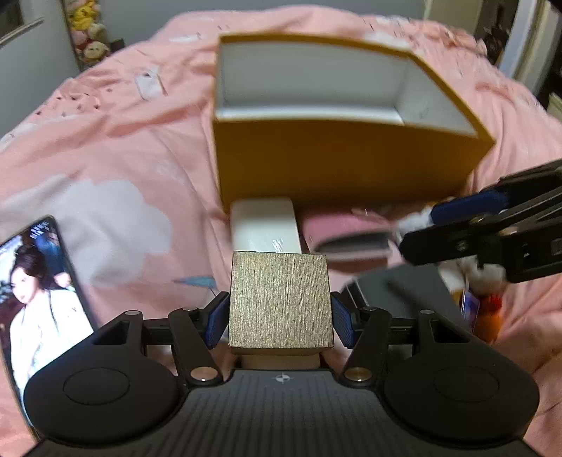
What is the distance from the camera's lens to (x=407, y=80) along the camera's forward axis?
294 millimetres

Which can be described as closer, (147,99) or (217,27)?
(147,99)

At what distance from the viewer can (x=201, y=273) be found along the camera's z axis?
0.591 ft

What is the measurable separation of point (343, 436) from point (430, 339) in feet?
0.15

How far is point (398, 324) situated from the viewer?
0.284 ft

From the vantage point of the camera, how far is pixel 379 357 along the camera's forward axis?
0.07 metres

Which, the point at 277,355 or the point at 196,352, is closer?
the point at 196,352

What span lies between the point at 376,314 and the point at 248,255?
71 mm

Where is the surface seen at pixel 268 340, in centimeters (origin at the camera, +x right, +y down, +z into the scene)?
(-0.6, 4.7, 10.8)

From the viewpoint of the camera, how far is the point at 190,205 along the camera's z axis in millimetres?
222

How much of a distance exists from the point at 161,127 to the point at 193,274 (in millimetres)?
239

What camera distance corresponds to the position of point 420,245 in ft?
0.47

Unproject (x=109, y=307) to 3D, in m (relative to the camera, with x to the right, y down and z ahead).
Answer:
(-0.102, 0.044, 0.127)

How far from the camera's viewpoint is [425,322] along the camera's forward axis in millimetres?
80

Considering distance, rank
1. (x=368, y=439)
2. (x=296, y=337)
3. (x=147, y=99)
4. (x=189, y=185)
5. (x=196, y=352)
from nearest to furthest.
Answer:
(x=368, y=439)
(x=196, y=352)
(x=296, y=337)
(x=189, y=185)
(x=147, y=99)

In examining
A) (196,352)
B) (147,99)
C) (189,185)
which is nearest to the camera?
(196,352)

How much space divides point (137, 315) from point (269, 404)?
0.06 metres

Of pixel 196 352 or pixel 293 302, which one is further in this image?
pixel 293 302

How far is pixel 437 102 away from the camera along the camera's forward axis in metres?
0.25

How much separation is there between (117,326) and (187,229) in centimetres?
13.1

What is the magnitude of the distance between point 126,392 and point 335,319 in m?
0.09

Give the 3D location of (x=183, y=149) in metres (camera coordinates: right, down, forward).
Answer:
(-0.117, -0.099, 0.284)

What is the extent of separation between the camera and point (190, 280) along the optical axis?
167 mm
